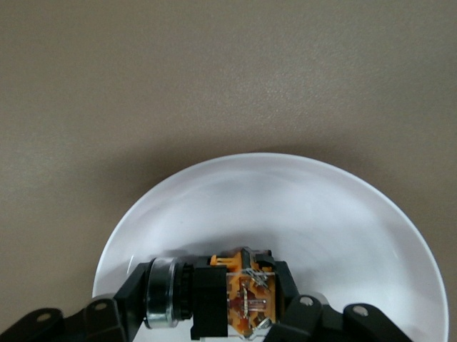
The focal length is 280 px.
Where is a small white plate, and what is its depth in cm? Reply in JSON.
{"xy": [350, 246], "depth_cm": 15.0}
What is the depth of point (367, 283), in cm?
15.3
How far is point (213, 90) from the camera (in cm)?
14.8
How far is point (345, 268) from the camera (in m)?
0.153
